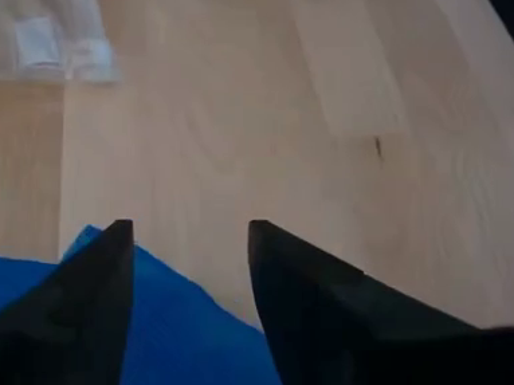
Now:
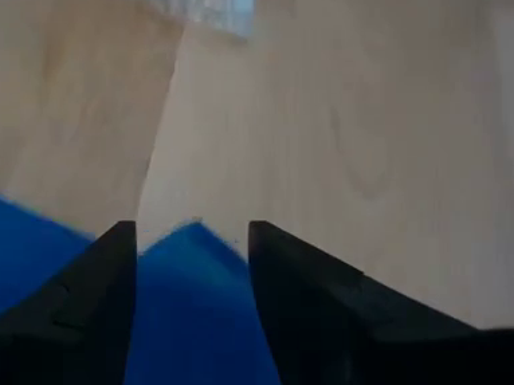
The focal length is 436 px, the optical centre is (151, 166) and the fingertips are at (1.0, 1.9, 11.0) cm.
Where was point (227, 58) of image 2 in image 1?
[102, 99]
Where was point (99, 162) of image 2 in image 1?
[23, 206]
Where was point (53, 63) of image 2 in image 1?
out of view
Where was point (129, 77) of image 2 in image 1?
[31, 136]
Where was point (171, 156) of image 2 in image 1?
[75, 185]
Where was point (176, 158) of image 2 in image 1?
[79, 186]
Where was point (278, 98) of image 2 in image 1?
[146, 117]
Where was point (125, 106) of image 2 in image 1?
[33, 159]
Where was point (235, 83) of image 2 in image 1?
[112, 116]
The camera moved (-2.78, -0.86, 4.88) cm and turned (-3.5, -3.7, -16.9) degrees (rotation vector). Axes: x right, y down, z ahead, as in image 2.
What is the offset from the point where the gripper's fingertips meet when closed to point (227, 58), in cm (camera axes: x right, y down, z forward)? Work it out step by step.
Same point in image 1: (102, 99)
Lens distortion: small
Without the rotation = (102, 99) rotated by (3.5, 3.7, 16.9) degrees = (155, 65)
Parallax in x = 155 − 227 = -72 px
Pixels from centre = 155 − 151 = 4 px
Depth = (focal length × move right − pixels from centre × move ahead) ÷ parallax = (436 × (-2.78) − 4 × 4.88) ÷ (-72) = (-1212.08 − 19.52) ÷ (-72) = -1231.6 ÷ (-72) = 17.1 cm
Right of the camera = (x − centre x) × depth ÷ focal length = (227 − 151) × 17.1 ÷ 436 = 3.0 cm
Down from the camera = (y − centre y) × depth ÷ focal length = (58 − 166) × 17.1 ÷ 436 = -4.2 cm
Offset = (right, down, depth) − fingertips = (3.0, -4.2, 17.1) − (1.0, 1.9, 11.0) = (2.0, -6.1, 6.1) cm
Between the fingers? no
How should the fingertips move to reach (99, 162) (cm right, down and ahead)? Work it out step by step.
Same point in image 1: (23, 206)
Lens distortion: small
Without the rotation = (23, 206) rotated by (3.5, 3.7, 16.9) degrees = (51, 145)
Parallax in x = 51 − 99 = -48 px
Pixels from centre = 51 − 151 = -100 px
Depth = (focal length × move right − pixels from centre × move ahead) ÷ parallax = (436 × (-2.78) − (-100) × 4.88) ÷ (-48) = (-1212.08 − (-488)) ÷ (-48) = -724.08 ÷ (-48) = 15.1 cm
Right of the camera = (x − centre x) × depth ÷ focal length = (99 − 151) × 15.1 ÷ 436 = -1.8 cm
Down from the camera = (y − centre y) × depth ÷ focal length = (162 − 166) × 15.1 ÷ 436 = -0.1 cm
Offset = (right, down, depth) − fingertips = (-1.8, -0.1, 15.1) − (1.0, 1.9, 11.0) = (-2.8, -2.0, 4.1) cm
Between the fingers? no
